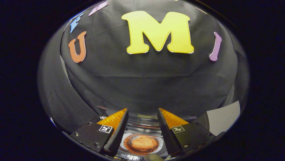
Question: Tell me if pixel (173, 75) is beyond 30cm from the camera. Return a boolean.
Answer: True

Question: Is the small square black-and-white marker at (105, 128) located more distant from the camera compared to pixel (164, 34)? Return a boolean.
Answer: False

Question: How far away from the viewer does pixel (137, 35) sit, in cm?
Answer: 28.5cm.

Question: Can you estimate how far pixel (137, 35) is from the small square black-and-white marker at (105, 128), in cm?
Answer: 39.9cm.

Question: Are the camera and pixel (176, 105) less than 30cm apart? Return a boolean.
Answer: False

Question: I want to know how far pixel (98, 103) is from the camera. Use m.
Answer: 0.734m.

